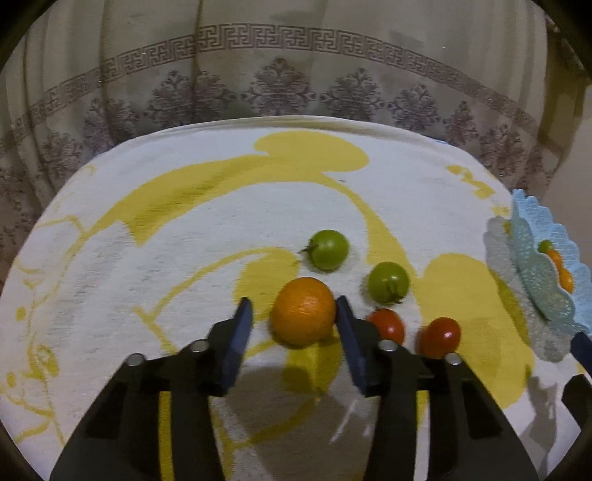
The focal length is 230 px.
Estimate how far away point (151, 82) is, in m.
0.279
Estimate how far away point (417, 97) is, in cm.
37.1
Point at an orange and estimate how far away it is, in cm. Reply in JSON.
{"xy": [302, 312], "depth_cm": 10.9}
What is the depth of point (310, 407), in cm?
10.0
